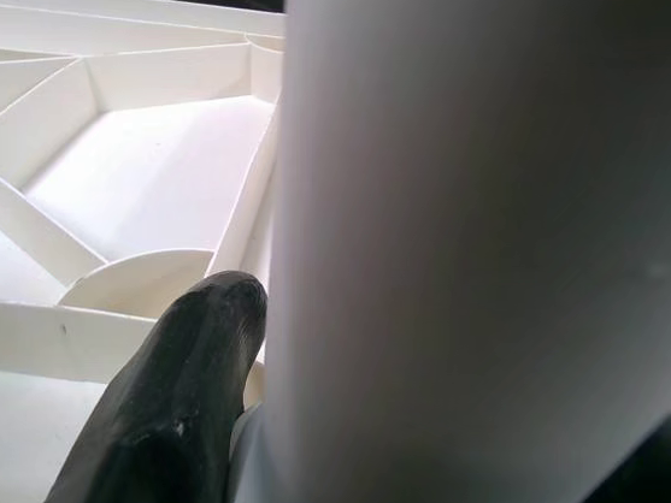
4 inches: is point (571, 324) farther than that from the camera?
Nope.
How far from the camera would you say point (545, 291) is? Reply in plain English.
Point (545, 291) is at a depth of 2.6 inches.
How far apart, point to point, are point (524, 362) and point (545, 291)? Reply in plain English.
A string stretched from point (524, 362) to point (545, 291) would measure 0.4 inches.
